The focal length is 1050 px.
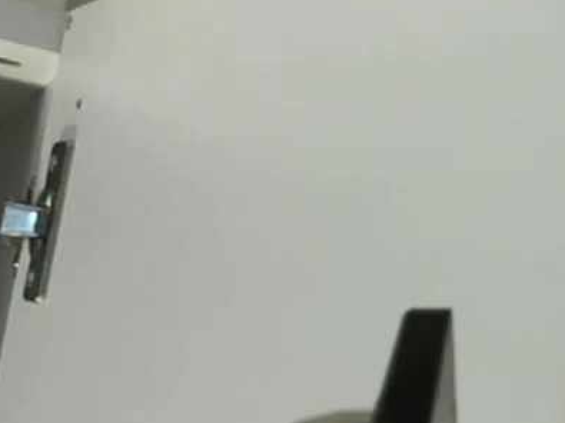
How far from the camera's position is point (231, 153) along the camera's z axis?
0.330 metres

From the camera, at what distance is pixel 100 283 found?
0.407 meters

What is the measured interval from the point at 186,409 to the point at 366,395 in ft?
0.304

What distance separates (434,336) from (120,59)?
0.996ft

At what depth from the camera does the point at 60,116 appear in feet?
1.588

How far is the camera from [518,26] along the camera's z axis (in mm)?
218

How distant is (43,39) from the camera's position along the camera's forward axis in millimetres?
497

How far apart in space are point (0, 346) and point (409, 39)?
35.0cm

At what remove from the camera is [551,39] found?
20.8 centimetres

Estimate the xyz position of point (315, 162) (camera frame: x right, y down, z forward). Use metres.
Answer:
(0.009, -0.013, 0.283)

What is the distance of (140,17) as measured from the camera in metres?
0.416

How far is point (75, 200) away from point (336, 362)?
21.2cm

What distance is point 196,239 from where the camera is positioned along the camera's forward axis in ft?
1.114

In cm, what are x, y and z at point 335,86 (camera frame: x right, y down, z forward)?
(1.4, -3.3, 28.1)

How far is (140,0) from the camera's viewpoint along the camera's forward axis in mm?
419

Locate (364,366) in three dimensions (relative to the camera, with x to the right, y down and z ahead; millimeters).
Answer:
(19, 36, 245)
